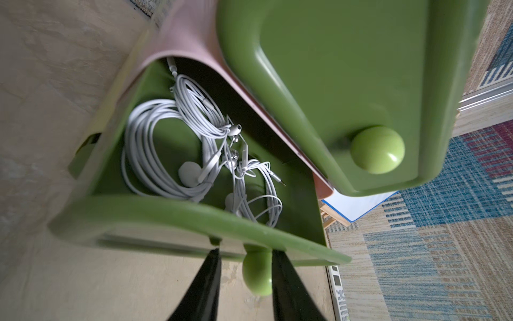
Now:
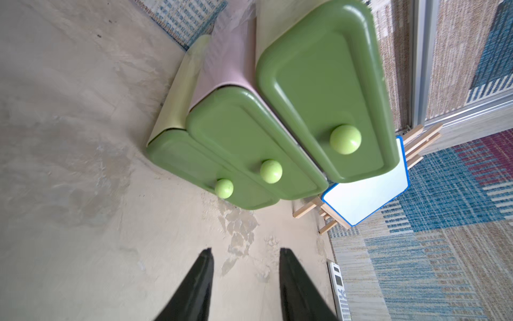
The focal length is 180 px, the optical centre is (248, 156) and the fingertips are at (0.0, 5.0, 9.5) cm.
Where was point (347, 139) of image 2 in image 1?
[384, 153]
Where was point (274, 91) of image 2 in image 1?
[258, 66]
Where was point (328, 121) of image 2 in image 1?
[352, 121]
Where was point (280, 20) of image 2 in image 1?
out of view
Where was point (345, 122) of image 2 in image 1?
[378, 123]
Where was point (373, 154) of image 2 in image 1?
[409, 164]
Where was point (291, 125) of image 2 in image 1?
[285, 124]
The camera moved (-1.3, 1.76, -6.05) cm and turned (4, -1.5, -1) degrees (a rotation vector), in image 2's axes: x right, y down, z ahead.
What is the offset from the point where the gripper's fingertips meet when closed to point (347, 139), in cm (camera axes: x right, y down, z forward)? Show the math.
Match in image 1: (384, 153)
Lens distortion: small
Without the rotation = (384, 153) rotated by (-4, 1.5, 1) degrees = (392, 168)
Disparity in x = 392 - 347 = 45 px
Pixels from centre = 392 - 248 = 144 px
Depth = (focal length * move right - pixels from centre * move ahead) / disparity = (180 * (-1.3) - 144 * (-6.05)) / 45 = (-234 - (-871.2)) / 45 = 637.2 / 45 = 14.2 cm
Right of the camera: about 7.9 cm
Down from the camera: about -1.2 cm
Offset = (right, down, depth) - fingertips = (7.9, -1.2, 14.2) - (0.0, 5.0, 9.5) = (7.9, -6.2, 4.7) cm
If I closed now, would that point be between the fingertips? no
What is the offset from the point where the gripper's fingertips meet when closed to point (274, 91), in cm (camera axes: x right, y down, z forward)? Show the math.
Match in image 1: (258, 66)
Lens distortion: small, but non-square pixels can throw off triangulation
Estimated depth: about 12.6 cm
Right of the camera: about 1.9 cm
Down from the camera: about -4.3 cm
Offset = (right, down, depth) - fingertips = (1.9, -4.3, 12.6) - (0.0, 5.0, 9.5) = (1.9, -9.3, 3.1) cm
If I closed now, would that point be between the fingertips? no
